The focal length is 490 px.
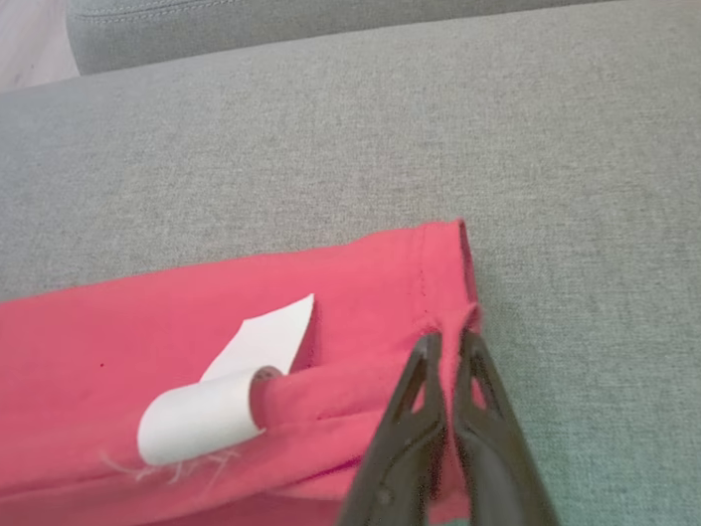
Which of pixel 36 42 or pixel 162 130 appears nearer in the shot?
pixel 162 130

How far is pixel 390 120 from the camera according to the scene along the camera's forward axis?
0.800ft

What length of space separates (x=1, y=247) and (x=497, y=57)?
0.855 feet

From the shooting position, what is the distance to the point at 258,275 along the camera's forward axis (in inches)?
7.35

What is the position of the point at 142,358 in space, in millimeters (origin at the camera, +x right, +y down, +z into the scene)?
(-72, 34, 185)

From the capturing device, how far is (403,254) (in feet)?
0.531

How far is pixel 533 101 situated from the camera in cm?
22.9

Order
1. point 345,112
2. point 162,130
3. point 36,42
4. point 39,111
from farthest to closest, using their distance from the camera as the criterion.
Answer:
point 36,42, point 39,111, point 162,130, point 345,112

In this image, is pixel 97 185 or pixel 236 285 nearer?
pixel 236 285

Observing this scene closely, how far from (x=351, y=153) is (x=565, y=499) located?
17.1 cm

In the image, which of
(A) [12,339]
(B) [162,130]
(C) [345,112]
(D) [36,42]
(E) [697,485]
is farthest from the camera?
(D) [36,42]

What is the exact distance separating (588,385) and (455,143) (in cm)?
12.4

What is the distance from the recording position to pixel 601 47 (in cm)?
24.4

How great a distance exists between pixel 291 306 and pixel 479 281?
0.070 m

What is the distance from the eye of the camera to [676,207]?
0.581 ft

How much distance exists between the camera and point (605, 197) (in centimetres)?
18.8

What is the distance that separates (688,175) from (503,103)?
90 mm

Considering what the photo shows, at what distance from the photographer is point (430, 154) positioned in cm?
22.4

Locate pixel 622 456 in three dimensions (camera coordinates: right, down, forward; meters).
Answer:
(0.085, 0.061, 0.138)

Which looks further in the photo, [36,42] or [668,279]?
[36,42]

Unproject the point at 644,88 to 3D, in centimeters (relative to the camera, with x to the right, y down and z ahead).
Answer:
(13.8, -8.3, 21.7)

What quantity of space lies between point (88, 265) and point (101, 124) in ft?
0.342

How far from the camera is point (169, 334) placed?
18.7 cm
